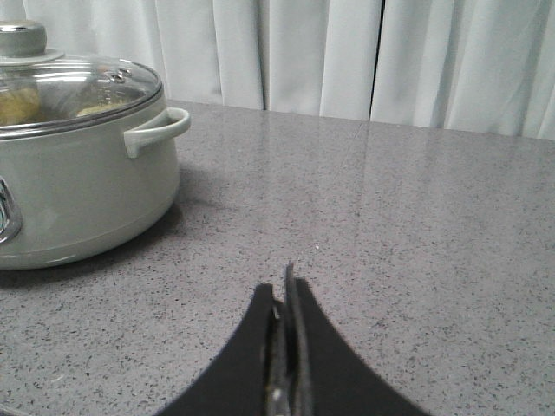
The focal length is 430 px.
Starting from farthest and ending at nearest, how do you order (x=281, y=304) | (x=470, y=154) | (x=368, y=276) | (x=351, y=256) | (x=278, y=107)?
(x=278, y=107)
(x=470, y=154)
(x=351, y=256)
(x=368, y=276)
(x=281, y=304)

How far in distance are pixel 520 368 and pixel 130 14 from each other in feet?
2.706

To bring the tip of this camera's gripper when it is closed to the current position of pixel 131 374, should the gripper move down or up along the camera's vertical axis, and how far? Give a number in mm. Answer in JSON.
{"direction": "down", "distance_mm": 89}

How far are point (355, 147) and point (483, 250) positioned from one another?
27.7cm

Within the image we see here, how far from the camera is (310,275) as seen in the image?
389 mm

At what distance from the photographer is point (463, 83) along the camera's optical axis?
68.9cm

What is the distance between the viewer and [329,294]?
36.7 cm

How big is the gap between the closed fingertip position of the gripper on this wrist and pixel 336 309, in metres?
0.246

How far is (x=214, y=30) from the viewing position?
2.544ft

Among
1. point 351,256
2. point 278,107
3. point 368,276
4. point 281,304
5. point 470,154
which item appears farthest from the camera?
point 278,107

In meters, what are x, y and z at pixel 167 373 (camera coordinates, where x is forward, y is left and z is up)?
(0.295, 0.074, -0.121)

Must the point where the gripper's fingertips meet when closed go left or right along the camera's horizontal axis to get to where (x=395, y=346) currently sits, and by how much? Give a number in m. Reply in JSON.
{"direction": "right", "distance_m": 0.087}

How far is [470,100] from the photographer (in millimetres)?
698

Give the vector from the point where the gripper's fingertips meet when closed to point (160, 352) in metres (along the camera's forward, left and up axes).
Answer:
(0.195, 0.086, -0.080)

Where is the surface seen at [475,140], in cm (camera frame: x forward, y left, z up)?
(68.4, -31.9, 9.1)

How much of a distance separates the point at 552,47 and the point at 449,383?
0.564 metres

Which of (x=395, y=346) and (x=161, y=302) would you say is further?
(x=161, y=302)

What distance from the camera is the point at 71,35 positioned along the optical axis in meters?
0.870

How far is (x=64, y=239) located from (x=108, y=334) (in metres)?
0.093

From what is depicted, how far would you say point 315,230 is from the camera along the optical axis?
45.2 centimetres

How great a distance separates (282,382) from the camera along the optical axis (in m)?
0.100

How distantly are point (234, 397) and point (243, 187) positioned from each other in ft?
1.560

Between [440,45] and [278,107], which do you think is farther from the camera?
[278,107]

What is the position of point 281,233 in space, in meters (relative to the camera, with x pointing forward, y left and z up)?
(0.448, -0.007, -0.037)

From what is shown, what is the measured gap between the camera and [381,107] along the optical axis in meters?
0.749

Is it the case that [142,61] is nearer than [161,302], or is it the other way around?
[161,302]

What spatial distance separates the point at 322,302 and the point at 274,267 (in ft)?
0.200
